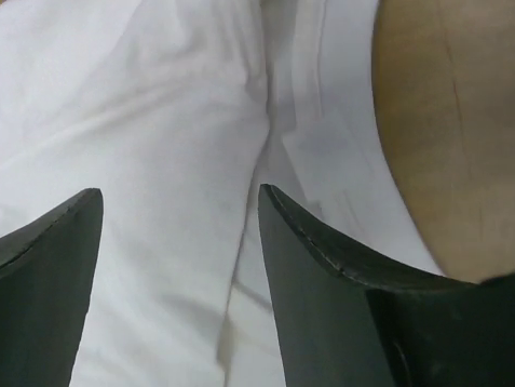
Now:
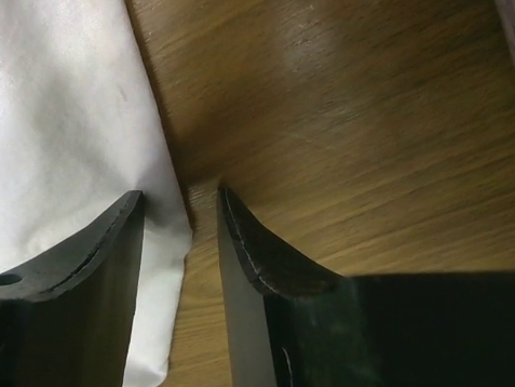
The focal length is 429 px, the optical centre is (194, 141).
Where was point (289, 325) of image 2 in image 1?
on the gripper
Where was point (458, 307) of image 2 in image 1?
on the gripper
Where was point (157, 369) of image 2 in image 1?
out of view
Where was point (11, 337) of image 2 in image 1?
on the gripper
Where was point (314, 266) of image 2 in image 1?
on the gripper
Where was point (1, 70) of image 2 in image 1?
out of view
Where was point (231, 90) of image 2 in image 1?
out of view
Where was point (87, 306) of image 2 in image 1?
on the gripper
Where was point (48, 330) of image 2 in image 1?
on the gripper
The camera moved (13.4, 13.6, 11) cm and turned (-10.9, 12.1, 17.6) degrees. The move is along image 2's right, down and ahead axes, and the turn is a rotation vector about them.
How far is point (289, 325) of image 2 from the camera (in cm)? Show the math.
Match in image 1: it moves with the camera, so can't triangulate
Depth by eye ~ 4.7 cm
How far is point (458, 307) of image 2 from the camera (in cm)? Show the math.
Match in image 1: it moves with the camera, so can't triangulate
Depth by eye ~ 3.2 cm
